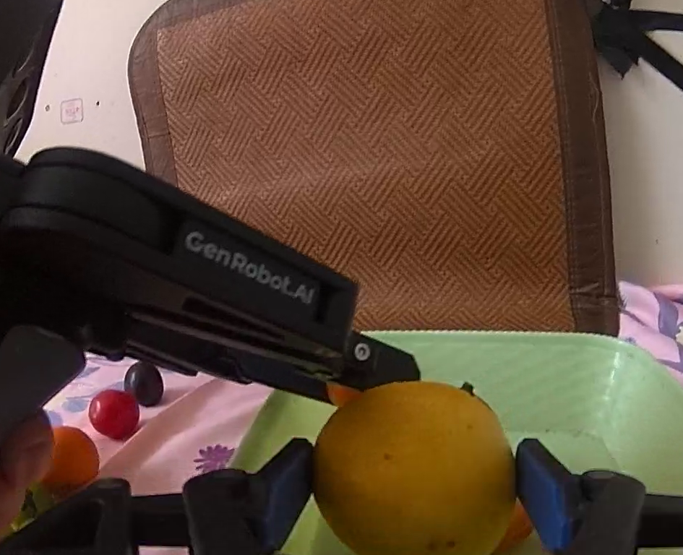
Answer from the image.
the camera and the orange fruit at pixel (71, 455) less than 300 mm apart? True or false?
True.

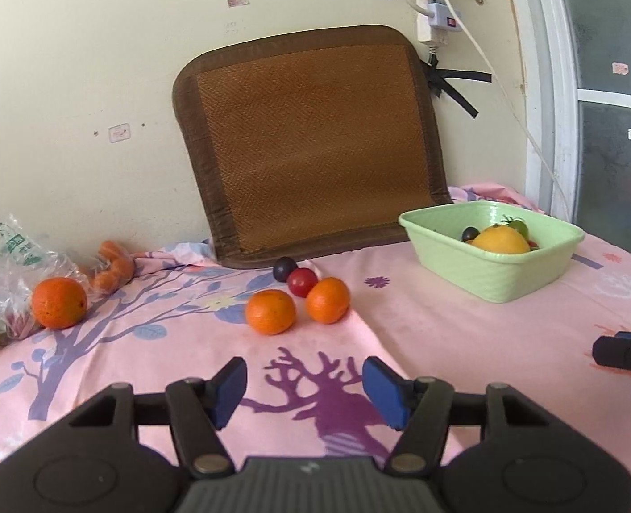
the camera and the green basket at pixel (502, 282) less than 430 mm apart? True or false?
True.

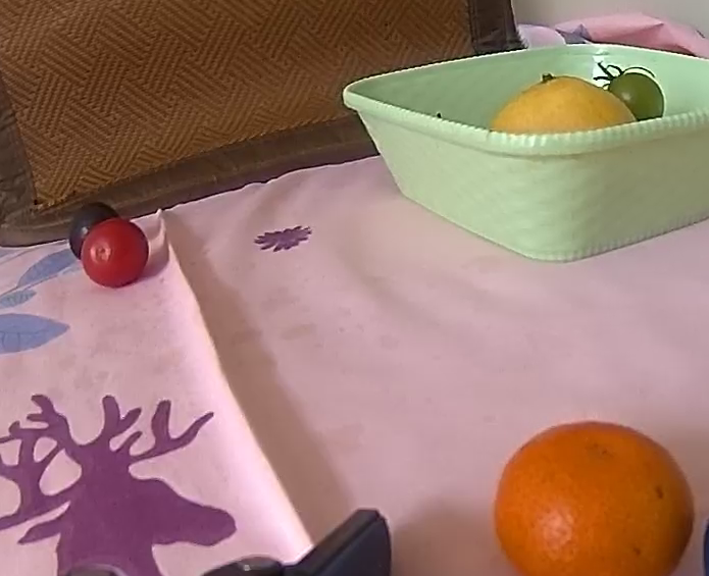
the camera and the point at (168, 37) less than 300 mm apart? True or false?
False.

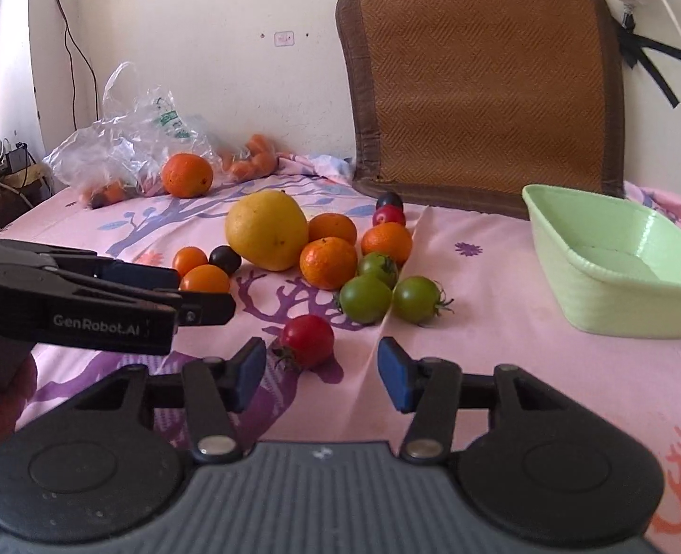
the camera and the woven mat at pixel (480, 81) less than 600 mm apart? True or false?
True.

